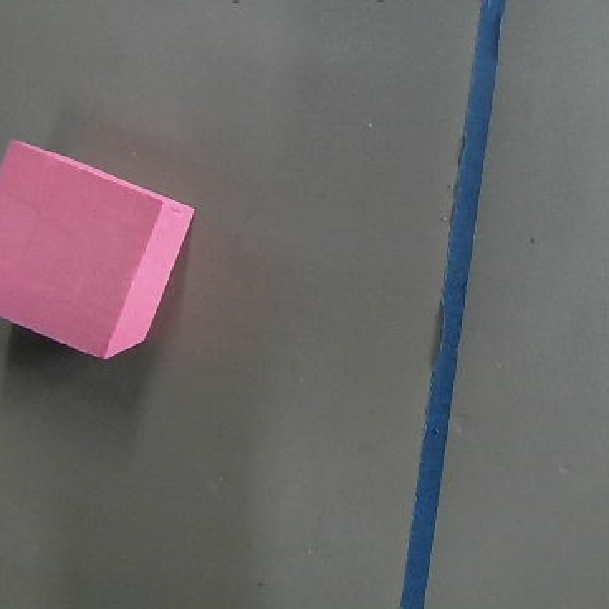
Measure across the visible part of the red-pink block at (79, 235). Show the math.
Actual size: about 6.2 cm
Endpoints: (41, 333), (105, 173)
Apparent size = sqrt((105 - 41)^2 + (333 - 173)^2) = 172 px
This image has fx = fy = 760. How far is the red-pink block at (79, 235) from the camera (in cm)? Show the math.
Distance = focal length * actual size / apparent size = 760 * 6.2 / 172 = 27.4 cm
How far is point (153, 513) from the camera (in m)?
0.337
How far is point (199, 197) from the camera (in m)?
0.332
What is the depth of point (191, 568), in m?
0.338
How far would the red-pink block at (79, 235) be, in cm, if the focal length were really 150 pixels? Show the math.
Distance = focal length * actual size / apparent size = 150 * 6.2 / 172 = 5.4 cm
